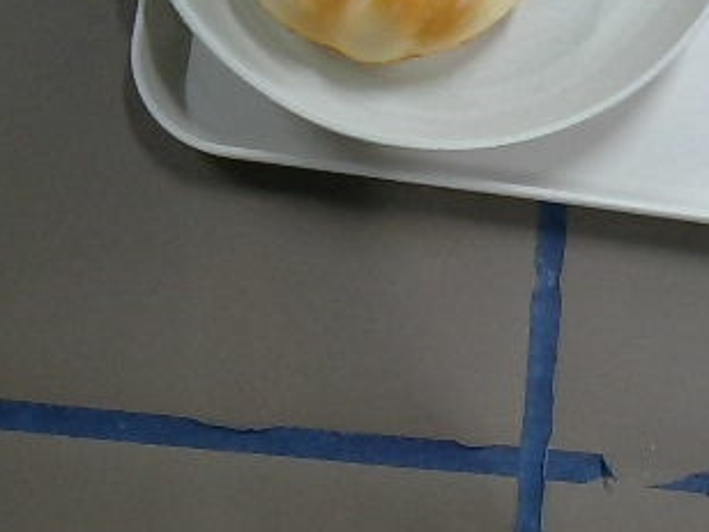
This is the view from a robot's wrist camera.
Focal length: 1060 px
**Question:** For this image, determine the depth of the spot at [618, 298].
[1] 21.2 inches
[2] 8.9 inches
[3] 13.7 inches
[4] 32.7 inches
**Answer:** [3] 13.7 inches

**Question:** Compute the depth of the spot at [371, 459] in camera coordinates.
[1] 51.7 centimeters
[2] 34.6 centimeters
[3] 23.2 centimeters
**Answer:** [2] 34.6 centimeters

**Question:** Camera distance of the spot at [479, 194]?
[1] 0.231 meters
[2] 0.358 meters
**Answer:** [2] 0.358 meters

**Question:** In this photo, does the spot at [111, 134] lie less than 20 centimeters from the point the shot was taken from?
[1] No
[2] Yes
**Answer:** [1] No

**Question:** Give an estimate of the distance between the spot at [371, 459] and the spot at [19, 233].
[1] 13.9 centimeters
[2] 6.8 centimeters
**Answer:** [1] 13.9 centimeters

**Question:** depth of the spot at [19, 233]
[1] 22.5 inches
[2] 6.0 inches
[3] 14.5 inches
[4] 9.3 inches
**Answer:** [3] 14.5 inches

